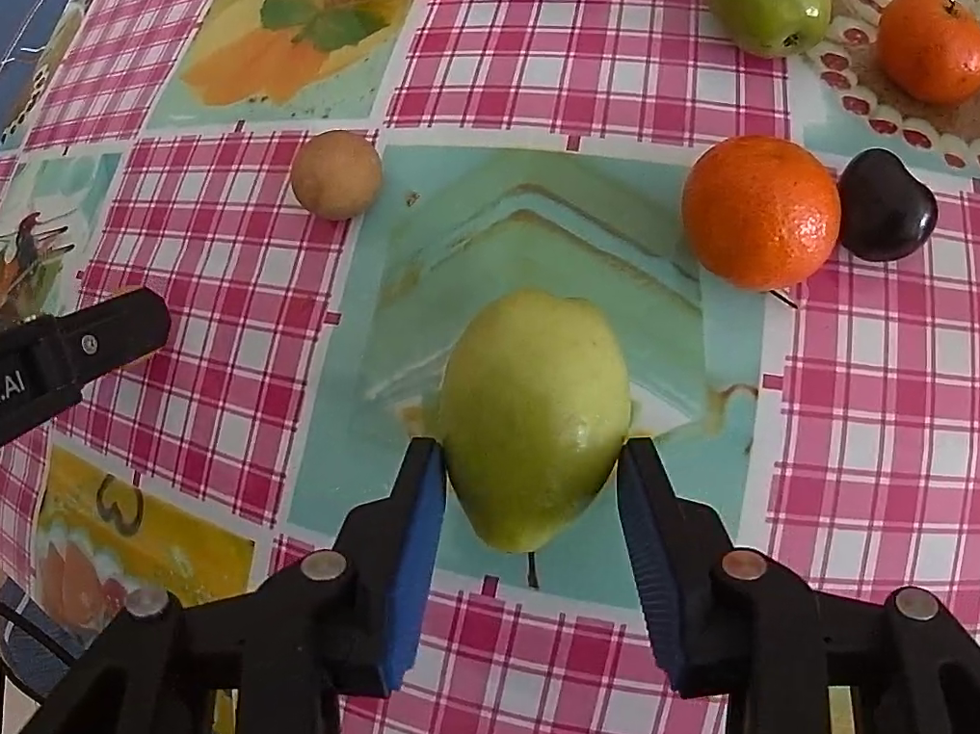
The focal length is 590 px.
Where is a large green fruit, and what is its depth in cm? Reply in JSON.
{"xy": [536, 382], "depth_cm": 10.8}
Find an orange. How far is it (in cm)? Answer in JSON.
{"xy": [760, 204], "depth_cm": 11.5}
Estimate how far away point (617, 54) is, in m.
0.168
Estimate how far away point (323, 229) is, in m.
0.169
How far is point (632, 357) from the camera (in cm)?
14.1
